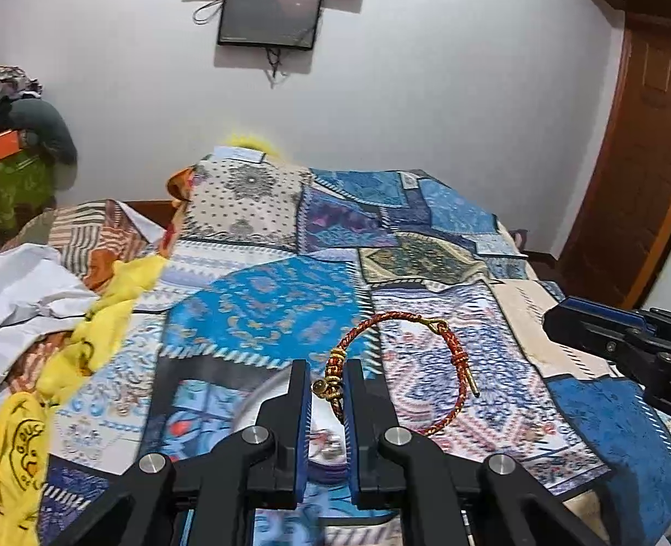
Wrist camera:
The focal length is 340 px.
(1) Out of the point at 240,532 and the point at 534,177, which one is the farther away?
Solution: The point at 534,177 is deeper.
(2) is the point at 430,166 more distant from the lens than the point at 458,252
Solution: yes
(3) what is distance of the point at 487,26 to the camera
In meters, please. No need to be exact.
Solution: 1.2 m or so.
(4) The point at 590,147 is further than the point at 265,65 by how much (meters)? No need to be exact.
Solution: by 0.4 m
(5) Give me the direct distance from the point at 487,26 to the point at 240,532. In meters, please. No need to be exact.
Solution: Looks like 1.9 m.
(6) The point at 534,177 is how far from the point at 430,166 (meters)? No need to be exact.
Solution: About 0.7 m.
